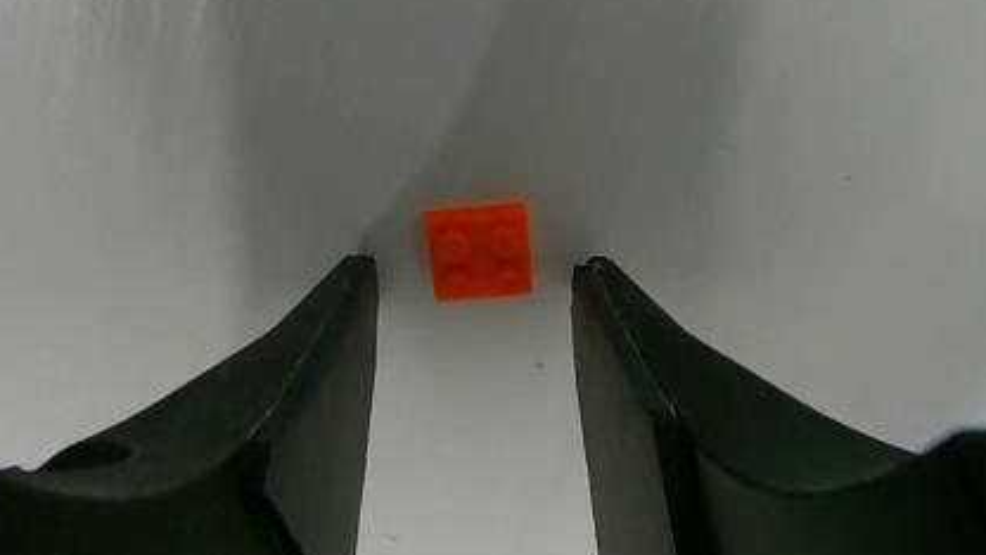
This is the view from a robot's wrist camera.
Measured from the fingertips, the small orange lego is 0.7 cm away.
